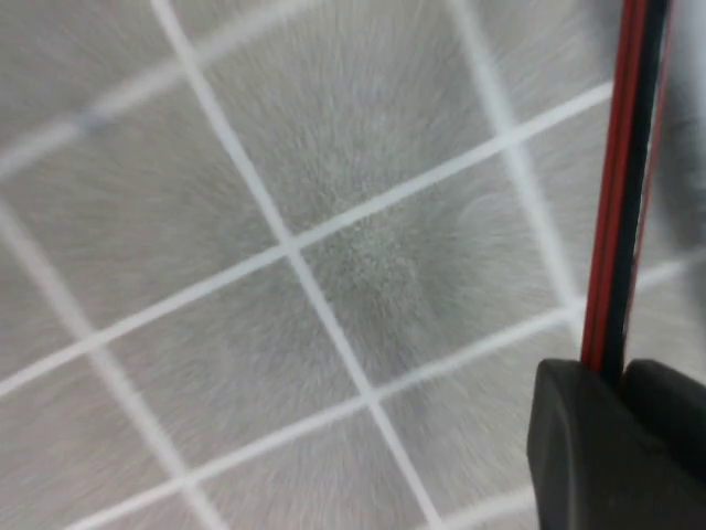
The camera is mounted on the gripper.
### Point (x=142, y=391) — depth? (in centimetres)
Point (x=142, y=391) sits about 15.1 cm away.

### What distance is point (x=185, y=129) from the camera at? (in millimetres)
130 mm from the camera.

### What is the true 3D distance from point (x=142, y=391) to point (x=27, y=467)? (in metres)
About 0.035 m apart.

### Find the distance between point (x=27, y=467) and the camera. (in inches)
Estimated at 6.2 in.

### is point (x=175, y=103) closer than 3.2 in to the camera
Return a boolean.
False

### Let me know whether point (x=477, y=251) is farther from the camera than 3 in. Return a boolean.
True

